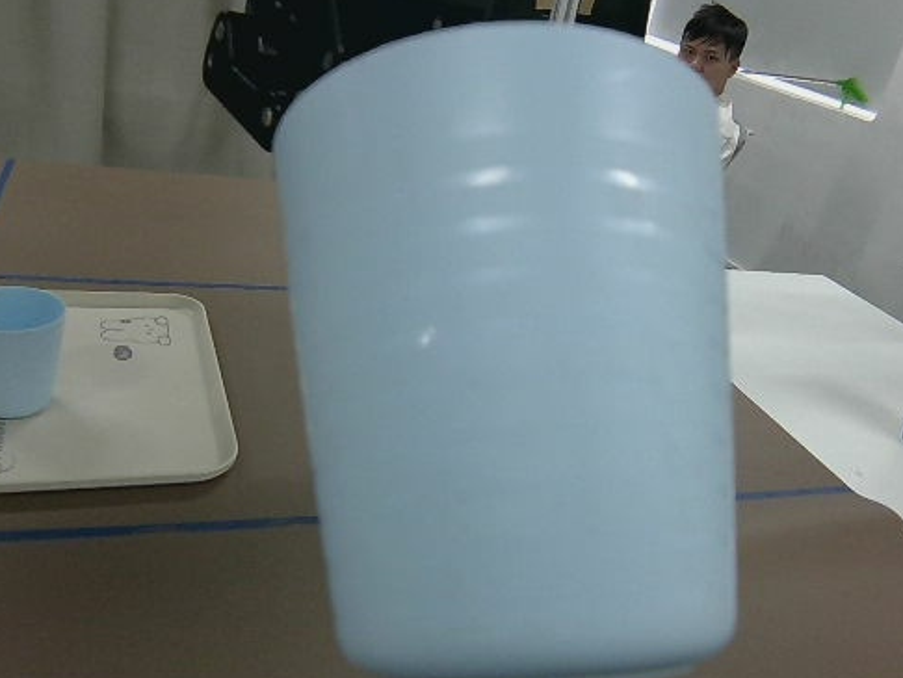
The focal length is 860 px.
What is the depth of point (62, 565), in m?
0.546
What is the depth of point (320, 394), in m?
0.135
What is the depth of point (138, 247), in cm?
101.3
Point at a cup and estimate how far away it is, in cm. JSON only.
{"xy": [511, 353], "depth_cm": 11.9}
